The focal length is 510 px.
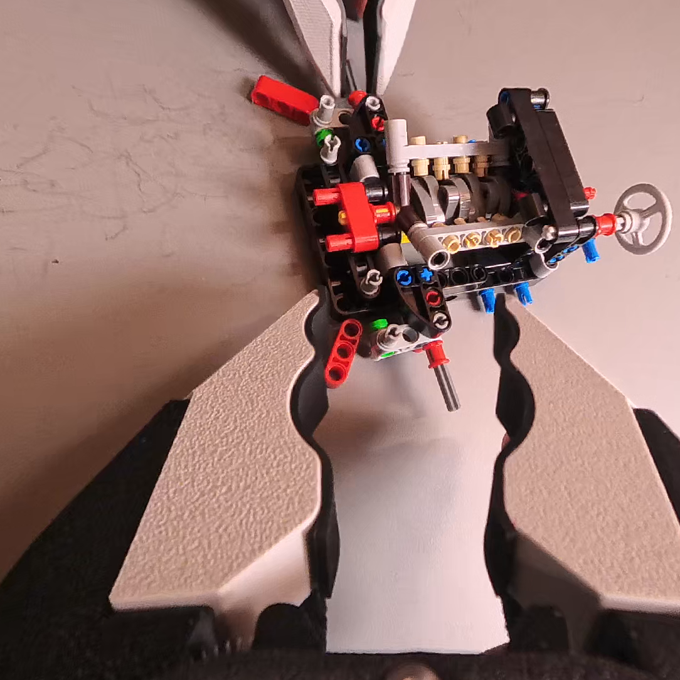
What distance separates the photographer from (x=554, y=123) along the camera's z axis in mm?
157

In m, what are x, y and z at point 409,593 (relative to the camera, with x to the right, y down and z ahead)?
(0.024, 0.080, 0.158)

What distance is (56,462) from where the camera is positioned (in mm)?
154

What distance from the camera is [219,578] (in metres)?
0.067

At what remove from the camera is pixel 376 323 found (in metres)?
0.156

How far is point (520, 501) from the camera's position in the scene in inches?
2.79

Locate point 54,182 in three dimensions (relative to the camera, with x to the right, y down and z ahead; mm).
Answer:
(-87, -49, 176)

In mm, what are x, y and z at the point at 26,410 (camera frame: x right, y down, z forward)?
(-85, 20, 157)

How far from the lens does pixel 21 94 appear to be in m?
0.183

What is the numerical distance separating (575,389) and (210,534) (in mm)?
67

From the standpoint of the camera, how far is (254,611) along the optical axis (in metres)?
0.068

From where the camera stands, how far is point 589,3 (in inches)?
9.71

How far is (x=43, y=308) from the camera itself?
166 millimetres
